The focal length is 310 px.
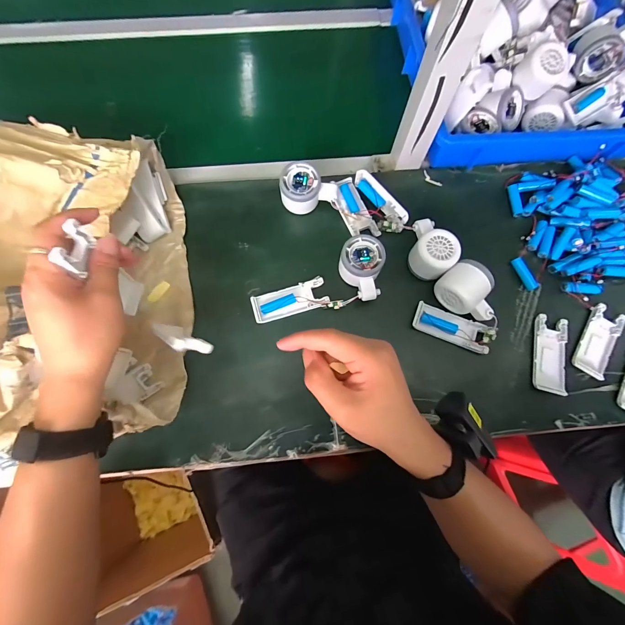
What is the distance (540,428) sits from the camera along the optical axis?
1.356 feet

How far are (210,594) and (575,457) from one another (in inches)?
43.17

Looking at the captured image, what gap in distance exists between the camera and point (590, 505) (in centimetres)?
58.2

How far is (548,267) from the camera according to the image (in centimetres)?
46.9

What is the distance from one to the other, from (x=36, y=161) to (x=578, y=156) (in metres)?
0.746

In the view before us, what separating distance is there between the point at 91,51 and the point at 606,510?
4.768ft

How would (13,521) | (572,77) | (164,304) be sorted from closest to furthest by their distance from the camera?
(13,521), (164,304), (572,77)

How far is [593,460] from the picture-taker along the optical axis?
0.564 meters

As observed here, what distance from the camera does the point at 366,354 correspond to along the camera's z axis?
0.252 metres

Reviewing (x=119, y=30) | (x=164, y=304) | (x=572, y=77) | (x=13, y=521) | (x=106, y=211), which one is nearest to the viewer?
(x=13, y=521)

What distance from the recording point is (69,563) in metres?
0.247

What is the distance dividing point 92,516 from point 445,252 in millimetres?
468

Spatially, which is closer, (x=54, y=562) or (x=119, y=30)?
(x=54, y=562)

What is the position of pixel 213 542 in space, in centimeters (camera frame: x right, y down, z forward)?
(-17.0, 39.6, 54.1)

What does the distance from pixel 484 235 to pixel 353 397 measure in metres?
0.390

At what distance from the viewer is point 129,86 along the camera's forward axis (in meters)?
0.820

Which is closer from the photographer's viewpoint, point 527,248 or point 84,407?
point 84,407

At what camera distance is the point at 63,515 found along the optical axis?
250 millimetres

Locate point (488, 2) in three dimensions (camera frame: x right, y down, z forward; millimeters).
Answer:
(165, -291, 295)

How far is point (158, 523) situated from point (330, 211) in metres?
1.149

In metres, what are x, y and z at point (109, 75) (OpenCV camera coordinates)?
(-0.514, -0.600, 0.797)

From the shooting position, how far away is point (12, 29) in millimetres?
668
